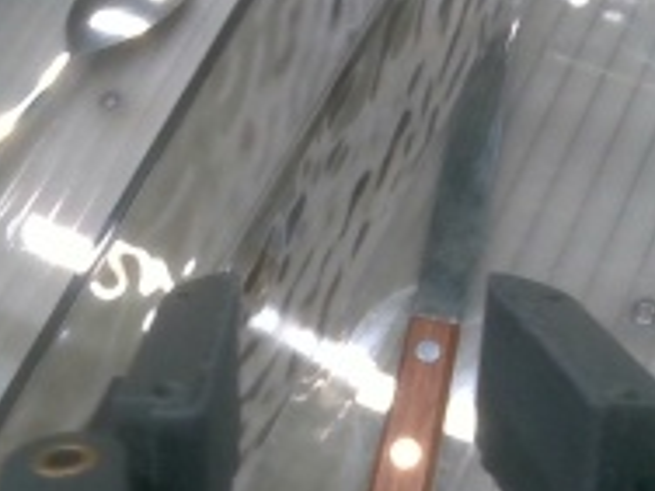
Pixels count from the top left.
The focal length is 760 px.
the spoon at pixel (x=8, y=127) camera depth (mm) = 264
depth at pixel (x=527, y=158) (mm) = 230
measured depth of the wooden-handled knife at pixel (x=419, y=370) (mm) = 197
pixel (x=301, y=147) depth (from camera) (mm) = 152
pixel (x=384, y=186) distance from lens (mm) = 206
distant one of pixel (x=189, y=71), pixel (x=437, y=189) = pixel (x=189, y=71)
pixel (x=580, y=370) camera depth (mm) = 78
viewer distance to pixel (x=583, y=238) (mm) = 216
